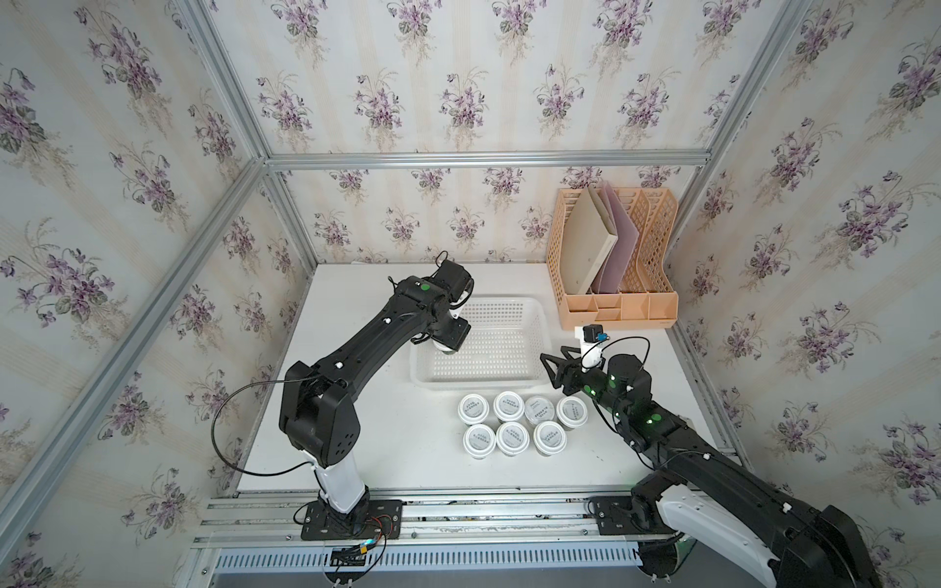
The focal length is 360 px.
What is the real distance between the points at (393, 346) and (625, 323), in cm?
75.9
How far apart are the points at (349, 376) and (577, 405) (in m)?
0.570
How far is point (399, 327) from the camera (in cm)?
54.0
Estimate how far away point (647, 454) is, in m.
0.598
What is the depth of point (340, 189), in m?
1.069
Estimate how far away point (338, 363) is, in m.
0.479
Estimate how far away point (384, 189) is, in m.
1.057
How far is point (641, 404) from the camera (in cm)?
61.7
